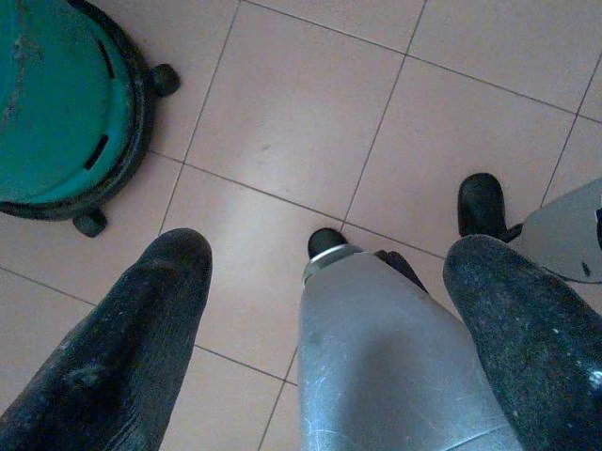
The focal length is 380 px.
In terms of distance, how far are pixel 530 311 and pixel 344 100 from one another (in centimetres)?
59.4

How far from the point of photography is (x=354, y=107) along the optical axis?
61.9cm

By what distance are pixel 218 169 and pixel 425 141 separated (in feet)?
1.14

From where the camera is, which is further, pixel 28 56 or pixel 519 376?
pixel 28 56

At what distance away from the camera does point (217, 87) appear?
625 millimetres

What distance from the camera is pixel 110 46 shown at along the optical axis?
0.54 metres

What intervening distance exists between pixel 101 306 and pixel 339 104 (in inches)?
23.72

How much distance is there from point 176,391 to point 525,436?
0.224 ft

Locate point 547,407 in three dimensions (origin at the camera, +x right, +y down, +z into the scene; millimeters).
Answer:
(42, 31, 63)

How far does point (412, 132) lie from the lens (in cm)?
62.6

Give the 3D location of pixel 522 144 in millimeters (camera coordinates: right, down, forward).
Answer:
(362, -131, 612)

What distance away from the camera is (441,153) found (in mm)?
623

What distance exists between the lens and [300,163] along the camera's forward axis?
2.101ft

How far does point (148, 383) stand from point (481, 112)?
66.4cm

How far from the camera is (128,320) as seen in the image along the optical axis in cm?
6.2

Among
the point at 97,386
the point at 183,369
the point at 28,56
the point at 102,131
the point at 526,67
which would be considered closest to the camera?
the point at 97,386

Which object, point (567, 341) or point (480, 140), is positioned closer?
point (567, 341)

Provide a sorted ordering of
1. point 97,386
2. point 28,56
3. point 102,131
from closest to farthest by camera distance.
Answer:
1. point 97,386
2. point 28,56
3. point 102,131

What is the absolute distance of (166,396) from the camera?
71 millimetres

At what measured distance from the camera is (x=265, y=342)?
2.141ft

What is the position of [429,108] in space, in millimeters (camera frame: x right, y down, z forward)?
(210, -190, 617)

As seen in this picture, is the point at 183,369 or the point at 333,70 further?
the point at 333,70

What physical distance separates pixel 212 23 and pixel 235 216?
32.0cm
